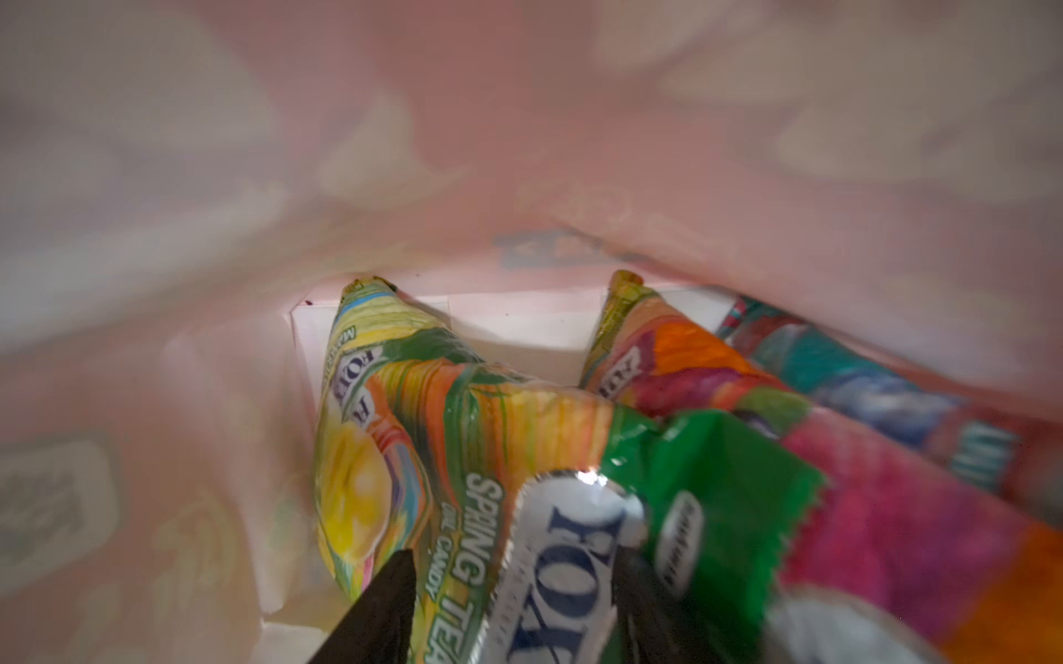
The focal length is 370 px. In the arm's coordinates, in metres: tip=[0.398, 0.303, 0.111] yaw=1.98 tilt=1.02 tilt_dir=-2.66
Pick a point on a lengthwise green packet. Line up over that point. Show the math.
Lengthwise green packet: at (437, 430)
Going straight down, the gripper lands at: (507, 571)
Gap right in the picture ≈ -0.019 m
Gap up in the picture ≈ 0.033 m
Picture right, in the arm's axes = (cos(yaw), sin(yaw)) = (cos(1.98), sin(1.98)) = (-0.398, 0.917)
Picture up, in the arm's axes = (-sin(yaw), cos(yaw)) = (-0.917, -0.398)
Move = gap right · picture right + gap up · picture up = -0.019 · (-0.398, 0.917) + 0.033 · (-0.917, -0.398) = (-0.023, -0.031) m
New position = tip + move = (0.398, 0.303) + (-0.023, -0.031) = (0.375, 0.272) m
Distance to move = √((-0.023)² + (-0.031)²) = 0.039 m
Lined up already (within 0.02 m)? 0.039 ≥ 0.02, so no
